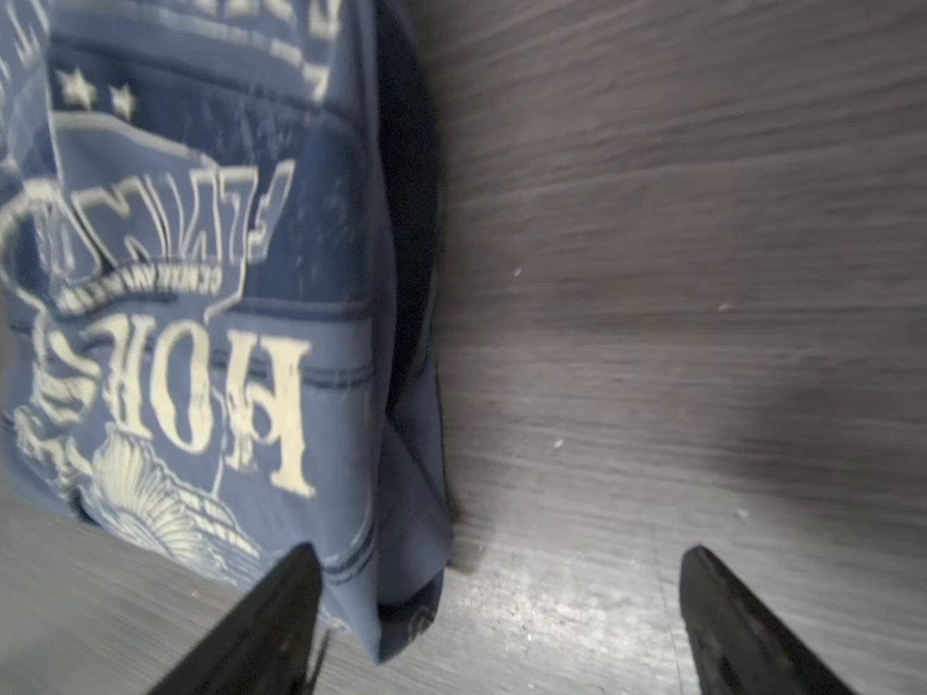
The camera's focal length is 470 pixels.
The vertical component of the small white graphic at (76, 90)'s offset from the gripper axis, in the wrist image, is 77 millimetres up.
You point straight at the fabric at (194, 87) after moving 88 millimetres to the left and 78 millimetres up.
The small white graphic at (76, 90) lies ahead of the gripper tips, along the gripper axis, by 86 millimetres.
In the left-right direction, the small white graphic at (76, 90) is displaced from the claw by 130 millimetres to the left.
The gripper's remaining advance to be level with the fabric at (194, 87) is 75 millimetres.
